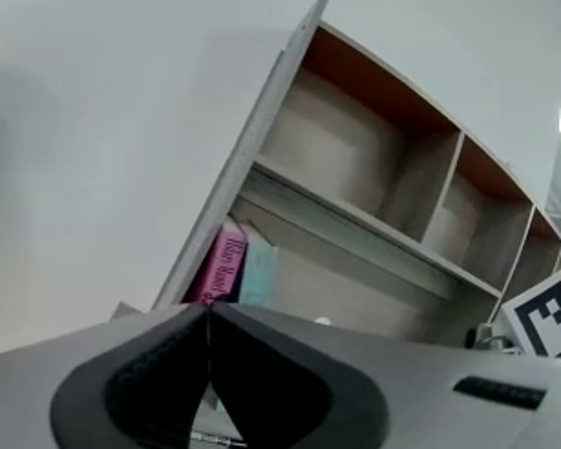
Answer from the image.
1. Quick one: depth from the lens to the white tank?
no white tank visible
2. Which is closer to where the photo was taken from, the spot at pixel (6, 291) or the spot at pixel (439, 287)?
the spot at pixel (6, 291)
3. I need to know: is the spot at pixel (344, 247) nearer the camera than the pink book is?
no
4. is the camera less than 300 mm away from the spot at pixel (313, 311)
no
